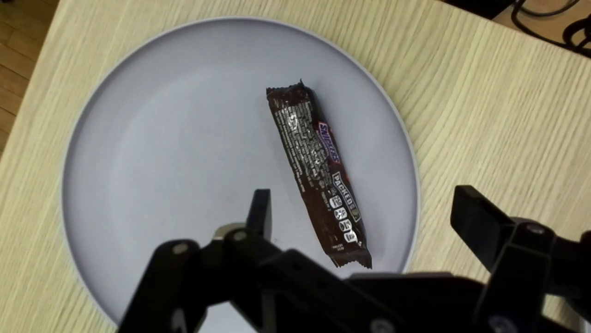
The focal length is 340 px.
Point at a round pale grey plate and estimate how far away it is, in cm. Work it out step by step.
Position in the image: (175, 151)
Edges: (62, 189), (404, 127)
Size in the image = sqrt((404 - 62)^2 + (189 - 127)^2) = 348 px
Real size ≈ 26.2 cm
Distance from the camera = focal length * real size / size in the image = 340 * 26.2 / 348 = 25.6 cm
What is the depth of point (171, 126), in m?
0.26
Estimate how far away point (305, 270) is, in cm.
9.2
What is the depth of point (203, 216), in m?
0.26
